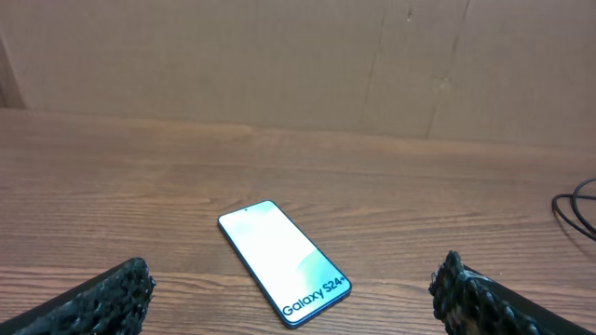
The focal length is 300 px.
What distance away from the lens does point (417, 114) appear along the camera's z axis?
24.34 inches

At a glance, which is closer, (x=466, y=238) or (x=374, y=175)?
(x=466, y=238)

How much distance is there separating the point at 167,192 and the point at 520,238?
459 millimetres

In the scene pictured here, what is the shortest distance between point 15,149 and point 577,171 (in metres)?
0.964

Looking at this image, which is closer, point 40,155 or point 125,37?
point 40,155

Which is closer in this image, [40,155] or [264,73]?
[40,155]

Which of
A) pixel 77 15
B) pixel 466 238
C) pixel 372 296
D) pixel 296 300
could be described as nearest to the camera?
pixel 296 300

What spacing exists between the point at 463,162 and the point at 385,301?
1.228ft

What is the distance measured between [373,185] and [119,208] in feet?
1.129

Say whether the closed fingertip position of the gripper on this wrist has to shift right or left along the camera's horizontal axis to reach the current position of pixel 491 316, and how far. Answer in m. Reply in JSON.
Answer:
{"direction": "right", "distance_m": 0.048}

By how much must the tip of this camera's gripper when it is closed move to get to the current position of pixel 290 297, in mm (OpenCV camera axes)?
(-7, 82, 174)

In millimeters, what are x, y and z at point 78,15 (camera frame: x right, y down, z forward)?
(-377, -261, 512)

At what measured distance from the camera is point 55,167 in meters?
0.428

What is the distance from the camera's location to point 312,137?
0.591 metres

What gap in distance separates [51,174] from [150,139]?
0.152m

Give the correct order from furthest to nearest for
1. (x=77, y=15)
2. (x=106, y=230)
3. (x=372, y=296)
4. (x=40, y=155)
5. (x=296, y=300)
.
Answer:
(x=77, y=15) > (x=40, y=155) > (x=106, y=230) > (x=372, y=296) > (x=296, y=300)

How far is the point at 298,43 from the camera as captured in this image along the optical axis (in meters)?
0.546

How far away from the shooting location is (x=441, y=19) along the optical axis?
0.534 meters

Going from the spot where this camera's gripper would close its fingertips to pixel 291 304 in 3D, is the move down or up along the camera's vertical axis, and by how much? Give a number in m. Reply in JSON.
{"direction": "down", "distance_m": 0.086}

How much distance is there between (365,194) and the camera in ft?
1.431

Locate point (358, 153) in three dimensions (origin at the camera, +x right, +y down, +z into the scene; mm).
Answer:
(108, -27, 548)

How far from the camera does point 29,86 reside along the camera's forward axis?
570 mm

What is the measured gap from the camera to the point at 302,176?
46.5cm

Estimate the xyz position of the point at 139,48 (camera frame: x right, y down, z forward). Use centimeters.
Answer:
(-28.8, -21.5, 54.1)

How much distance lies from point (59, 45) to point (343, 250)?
604 millimetres

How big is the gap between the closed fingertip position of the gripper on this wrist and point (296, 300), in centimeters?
19.2

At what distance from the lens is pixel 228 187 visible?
0.421 meters
